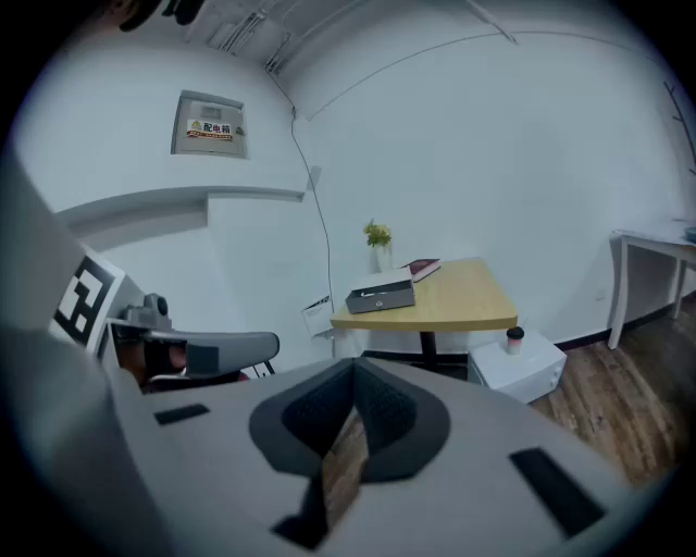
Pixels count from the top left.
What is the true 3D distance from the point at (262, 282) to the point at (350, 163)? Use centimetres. about 94.9 cm
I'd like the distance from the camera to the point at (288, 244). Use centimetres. about 103.4 cm
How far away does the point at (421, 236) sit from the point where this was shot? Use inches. about 35.3 in
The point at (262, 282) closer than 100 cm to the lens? yes
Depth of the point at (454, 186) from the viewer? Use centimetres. about 72.4 cm
